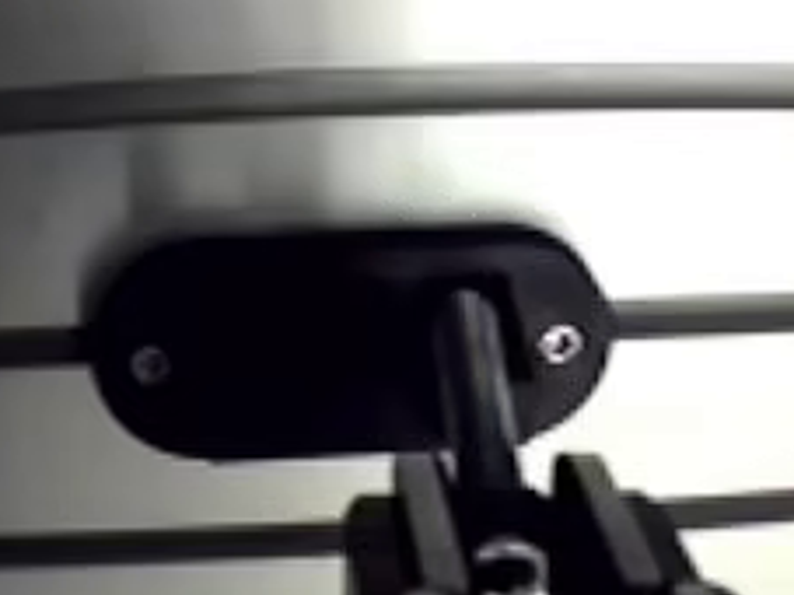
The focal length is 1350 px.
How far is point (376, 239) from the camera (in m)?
0.262
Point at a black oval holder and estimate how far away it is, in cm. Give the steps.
Position in the image: (292, 355)
Edges: (78, 351), (616, 328)
Size in the image = sqrt((616 - 78)^2 + (351 - 328)^2) = 538 px
Physical size: about 10.8 cm
Distance from the camera = focal length * physical size / size in the image = 1350 * 10.8 / 538 = 27.1 cm
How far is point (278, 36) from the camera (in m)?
0.245
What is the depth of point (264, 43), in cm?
24.5
